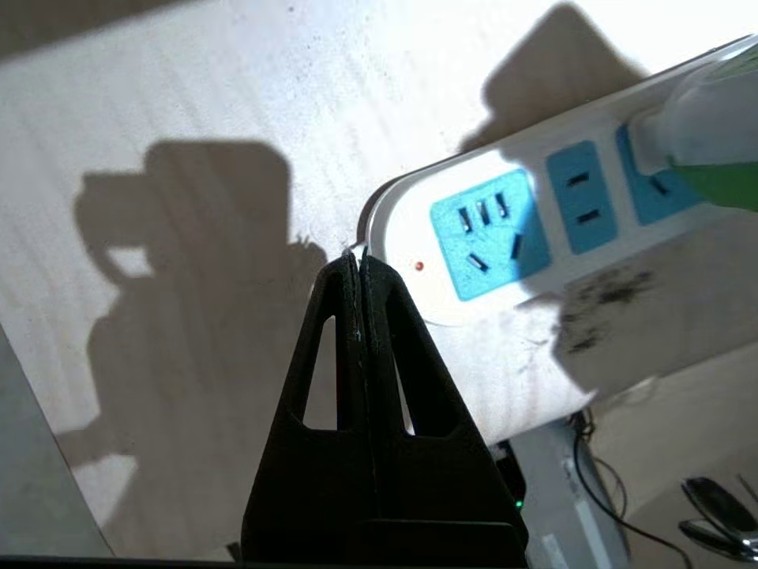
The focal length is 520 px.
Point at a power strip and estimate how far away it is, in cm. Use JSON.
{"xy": [523, 214], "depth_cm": 19.0}
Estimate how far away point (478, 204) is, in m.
0.188
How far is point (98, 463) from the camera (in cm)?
20.9
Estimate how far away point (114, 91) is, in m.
0.191
